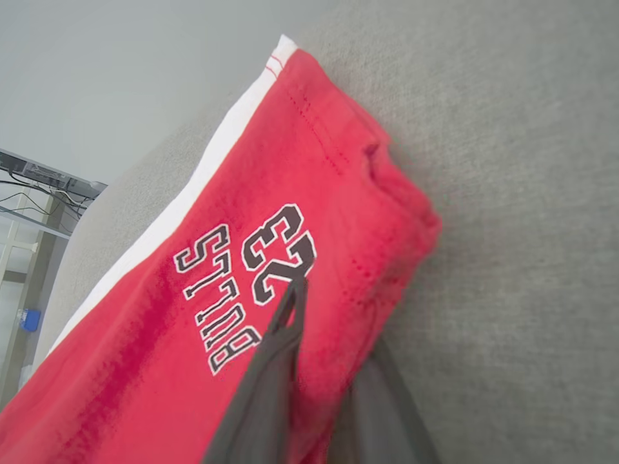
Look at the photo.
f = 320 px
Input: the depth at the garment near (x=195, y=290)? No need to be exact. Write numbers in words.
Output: fifteen centimetres
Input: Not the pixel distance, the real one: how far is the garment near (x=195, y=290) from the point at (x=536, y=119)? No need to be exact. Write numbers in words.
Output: fifteen centimetres
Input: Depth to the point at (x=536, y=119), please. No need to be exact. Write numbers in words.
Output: ten centimetres
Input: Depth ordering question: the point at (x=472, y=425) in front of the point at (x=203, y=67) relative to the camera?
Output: yep
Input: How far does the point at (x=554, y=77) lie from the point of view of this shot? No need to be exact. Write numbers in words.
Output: ten centimetres
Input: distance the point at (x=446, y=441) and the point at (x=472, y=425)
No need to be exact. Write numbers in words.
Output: one centimetre
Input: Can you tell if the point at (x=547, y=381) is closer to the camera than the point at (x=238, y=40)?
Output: yep
